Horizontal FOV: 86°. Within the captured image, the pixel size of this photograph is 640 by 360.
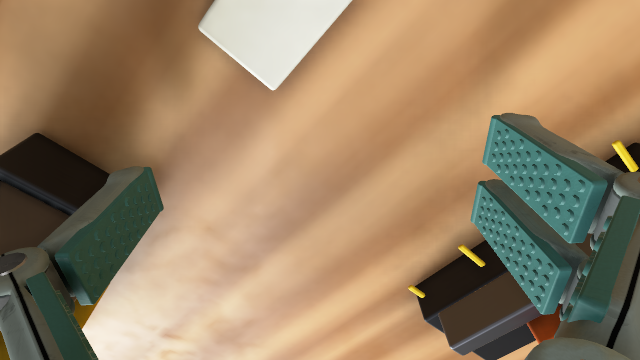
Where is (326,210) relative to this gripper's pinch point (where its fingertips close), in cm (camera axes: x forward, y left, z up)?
(5.8, -0.4, -1.7)

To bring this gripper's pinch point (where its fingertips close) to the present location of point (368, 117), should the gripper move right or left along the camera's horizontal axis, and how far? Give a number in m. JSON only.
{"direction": "right", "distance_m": 0.023}

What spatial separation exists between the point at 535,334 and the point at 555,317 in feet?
0.04

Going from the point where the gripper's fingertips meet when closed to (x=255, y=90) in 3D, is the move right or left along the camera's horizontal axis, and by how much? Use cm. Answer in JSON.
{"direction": "left", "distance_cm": 2.8}

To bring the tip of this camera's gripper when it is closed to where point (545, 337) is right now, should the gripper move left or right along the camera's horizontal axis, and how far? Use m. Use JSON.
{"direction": "right", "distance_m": 0.104}

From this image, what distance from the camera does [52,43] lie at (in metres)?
0.14

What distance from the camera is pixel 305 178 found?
17.7 centimetres

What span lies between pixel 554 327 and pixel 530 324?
0.41 inches

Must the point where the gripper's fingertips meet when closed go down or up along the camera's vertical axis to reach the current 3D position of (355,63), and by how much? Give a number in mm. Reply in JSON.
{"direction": "up", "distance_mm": 49}

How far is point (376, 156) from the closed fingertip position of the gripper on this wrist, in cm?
5.1

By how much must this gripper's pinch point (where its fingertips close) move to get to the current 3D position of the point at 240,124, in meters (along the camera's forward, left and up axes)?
(0.030, 0.036, 0.025)

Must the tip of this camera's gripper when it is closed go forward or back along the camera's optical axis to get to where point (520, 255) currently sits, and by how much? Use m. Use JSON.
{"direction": "back", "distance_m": 0.023}

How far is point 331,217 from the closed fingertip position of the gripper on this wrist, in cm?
6.4

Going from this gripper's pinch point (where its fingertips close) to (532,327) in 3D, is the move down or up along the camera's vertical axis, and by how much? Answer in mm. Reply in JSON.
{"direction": "down", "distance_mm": 71}

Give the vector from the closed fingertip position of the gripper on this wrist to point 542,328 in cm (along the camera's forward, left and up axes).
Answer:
(3.1, -10.4, -7.0)

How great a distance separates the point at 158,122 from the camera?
15.9cm

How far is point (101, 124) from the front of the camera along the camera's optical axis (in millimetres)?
158

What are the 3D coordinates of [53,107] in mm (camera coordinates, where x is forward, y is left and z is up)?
(154, 118, 32)

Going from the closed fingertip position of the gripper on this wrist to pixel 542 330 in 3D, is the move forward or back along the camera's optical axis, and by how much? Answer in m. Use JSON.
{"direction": "forward", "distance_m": 0.031}
